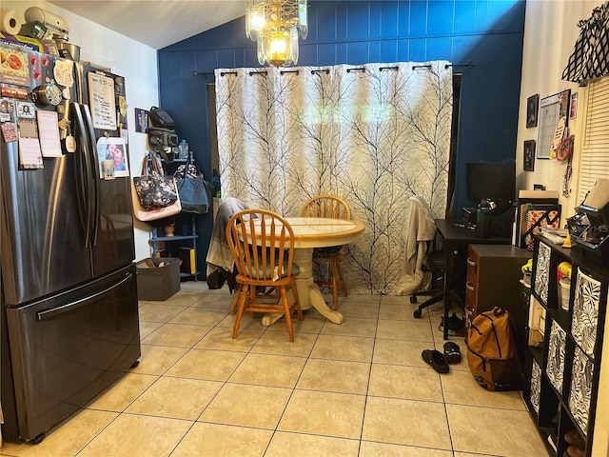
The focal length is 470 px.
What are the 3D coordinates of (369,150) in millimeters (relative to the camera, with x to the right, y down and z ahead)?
(570, -678, 4152)

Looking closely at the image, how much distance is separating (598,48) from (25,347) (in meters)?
2.83

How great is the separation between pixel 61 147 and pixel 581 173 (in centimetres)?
258

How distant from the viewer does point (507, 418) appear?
230cm

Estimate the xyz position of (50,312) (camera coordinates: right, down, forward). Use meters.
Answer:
(-1.13, 0.38, 2.12)

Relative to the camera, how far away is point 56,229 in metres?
2.13

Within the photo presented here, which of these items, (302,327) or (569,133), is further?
(302,327)

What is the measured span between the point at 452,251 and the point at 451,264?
93 millimetres

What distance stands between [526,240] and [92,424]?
2571mm

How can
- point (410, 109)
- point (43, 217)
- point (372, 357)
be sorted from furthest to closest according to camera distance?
point (410, 109)
point (372, 357)
point (43, 217)

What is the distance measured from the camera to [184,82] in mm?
4578

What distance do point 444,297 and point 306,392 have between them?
1291 millimetres

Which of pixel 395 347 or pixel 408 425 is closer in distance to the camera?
pixel 408 425

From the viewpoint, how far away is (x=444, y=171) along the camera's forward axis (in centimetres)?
407

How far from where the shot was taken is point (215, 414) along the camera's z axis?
2.36 metres

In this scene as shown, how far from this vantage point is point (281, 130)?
428 centimetres

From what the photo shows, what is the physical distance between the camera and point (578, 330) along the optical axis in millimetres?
1727

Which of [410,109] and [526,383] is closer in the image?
[526,383]

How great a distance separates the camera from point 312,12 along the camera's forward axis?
13.9 ft

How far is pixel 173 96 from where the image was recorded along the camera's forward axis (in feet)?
15.2

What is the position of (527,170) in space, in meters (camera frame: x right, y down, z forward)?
(1.69, -0.44, 3.60)

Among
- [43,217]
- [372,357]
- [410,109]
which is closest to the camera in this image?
[43,217]

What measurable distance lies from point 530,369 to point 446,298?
0.98 metres
